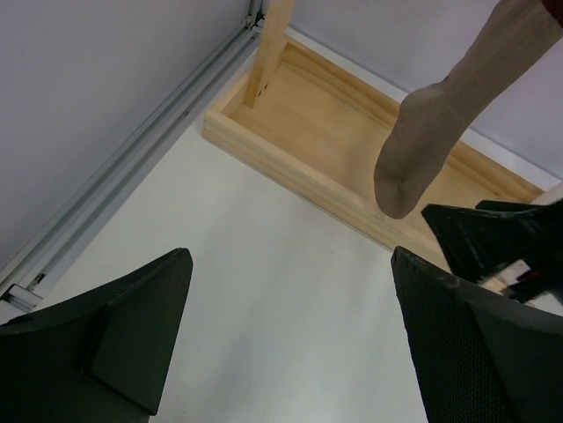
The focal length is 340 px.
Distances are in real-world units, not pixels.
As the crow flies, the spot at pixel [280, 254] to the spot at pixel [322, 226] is eight centimetres.
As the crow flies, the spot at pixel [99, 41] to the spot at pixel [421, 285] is forty centimetres.
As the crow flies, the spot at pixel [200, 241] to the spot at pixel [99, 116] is twenty centimetres.
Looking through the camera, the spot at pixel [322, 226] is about forty-nine centimetres away.
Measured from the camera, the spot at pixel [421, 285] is eleven centimetres away.
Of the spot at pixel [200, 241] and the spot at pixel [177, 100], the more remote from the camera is the spot at pixel [177, 100].
